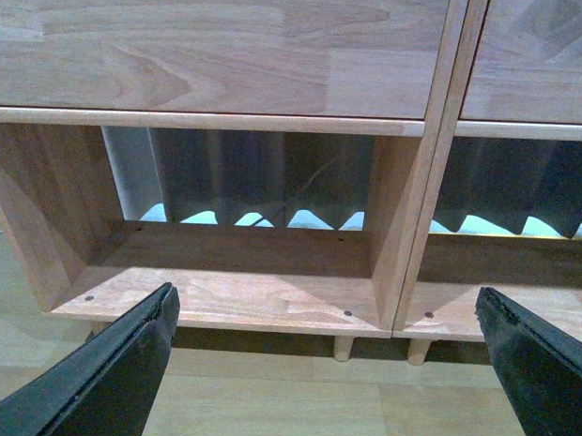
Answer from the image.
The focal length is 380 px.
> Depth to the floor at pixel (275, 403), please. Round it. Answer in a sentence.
Measured from the camera, the floor at pixel (275, 403) is 64 centimeters away.
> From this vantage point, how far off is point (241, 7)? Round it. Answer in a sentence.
Point (241, 7) has a depth from the camera of 36 centimeters.
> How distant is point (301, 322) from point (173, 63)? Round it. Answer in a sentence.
The vector from point (173, 63) to point (301, 322) has a length of 44 centimeters.
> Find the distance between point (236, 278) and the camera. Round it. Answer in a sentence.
The camera is separated from point (236, 278) by 73 centimeters.
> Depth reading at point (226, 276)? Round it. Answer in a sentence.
The estimated depth of point (226, 276) from the camera is 73 centimeters.
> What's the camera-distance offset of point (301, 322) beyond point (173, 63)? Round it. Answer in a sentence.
In this image, point (301, 322) is behind point (173, 63) by roughly 24 centimeters.
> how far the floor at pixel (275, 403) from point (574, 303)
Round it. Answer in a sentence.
The vector from the floor at pixel (275, 403) to point (574, 303) has a length of 58 centimeters.
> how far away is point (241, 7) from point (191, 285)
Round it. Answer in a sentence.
The direct distance between point (191, 285) and point (241, 7) works out to 50 centimeters.
